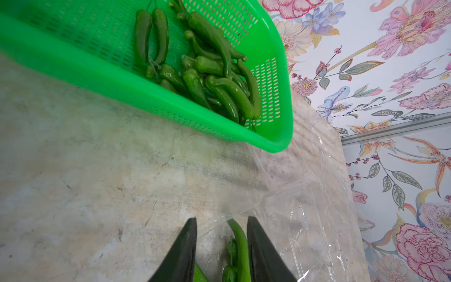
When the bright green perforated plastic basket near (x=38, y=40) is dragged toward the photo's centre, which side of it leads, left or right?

right

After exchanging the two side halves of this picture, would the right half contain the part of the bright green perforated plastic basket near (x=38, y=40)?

yes

